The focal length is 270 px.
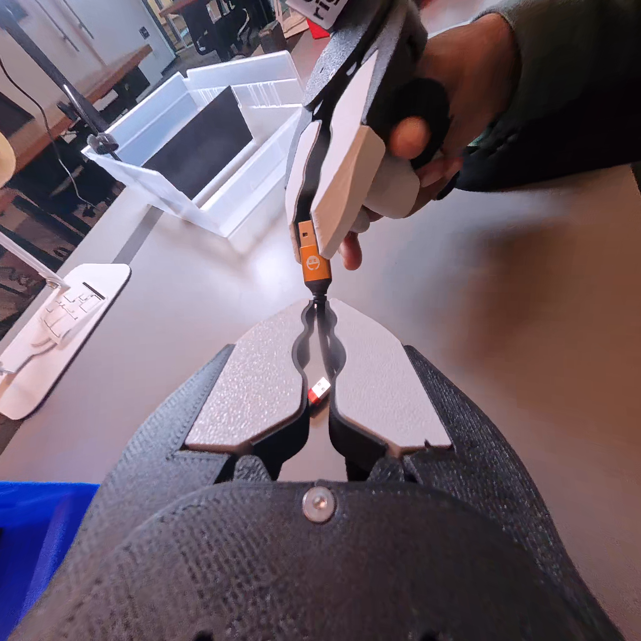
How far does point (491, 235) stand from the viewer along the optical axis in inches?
8.77

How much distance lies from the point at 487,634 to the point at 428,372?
56 millimetres

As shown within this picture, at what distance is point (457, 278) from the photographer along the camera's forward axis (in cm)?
21.4

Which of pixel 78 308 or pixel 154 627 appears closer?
pixel 154 627

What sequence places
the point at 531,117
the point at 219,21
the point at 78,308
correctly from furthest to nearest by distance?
the point at 219,21 > the point at 78,308 > the point at 531,117

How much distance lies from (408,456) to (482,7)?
685 mm

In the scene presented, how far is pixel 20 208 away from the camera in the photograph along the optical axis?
55.58 inches

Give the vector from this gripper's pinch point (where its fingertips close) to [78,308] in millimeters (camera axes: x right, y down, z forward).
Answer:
(-334, -7, 228)

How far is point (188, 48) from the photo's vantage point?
4946 mm

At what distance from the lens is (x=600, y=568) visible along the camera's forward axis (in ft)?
0.399

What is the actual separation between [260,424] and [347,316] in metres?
0.057

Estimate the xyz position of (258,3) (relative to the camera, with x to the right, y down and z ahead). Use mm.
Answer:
(-661, -3408, 2888)

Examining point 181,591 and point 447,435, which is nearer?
point 181,591

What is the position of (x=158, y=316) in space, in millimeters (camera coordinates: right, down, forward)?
(-193, -5, 320)

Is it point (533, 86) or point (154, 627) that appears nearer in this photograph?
point (154, 627)

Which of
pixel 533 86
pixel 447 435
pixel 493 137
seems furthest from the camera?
pixel 493 137

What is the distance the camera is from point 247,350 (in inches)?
3.65

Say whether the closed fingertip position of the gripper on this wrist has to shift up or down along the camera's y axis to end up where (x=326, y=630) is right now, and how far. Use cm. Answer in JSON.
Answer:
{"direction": "down", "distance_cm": 5.2}

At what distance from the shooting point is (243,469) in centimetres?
5.8

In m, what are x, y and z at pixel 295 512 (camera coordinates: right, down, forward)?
(-0.005, 0.035, 0.049)

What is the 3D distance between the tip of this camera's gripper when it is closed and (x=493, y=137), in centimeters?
24.8

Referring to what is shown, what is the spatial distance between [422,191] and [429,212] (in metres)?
0.090

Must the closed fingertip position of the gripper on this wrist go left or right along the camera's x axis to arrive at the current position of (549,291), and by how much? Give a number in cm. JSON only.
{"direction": "right", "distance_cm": 15.9}

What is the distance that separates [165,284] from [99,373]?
12.5 cm

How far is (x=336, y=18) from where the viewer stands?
0.524 ft

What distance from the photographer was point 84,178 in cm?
170.9

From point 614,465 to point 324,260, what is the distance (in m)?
0.179
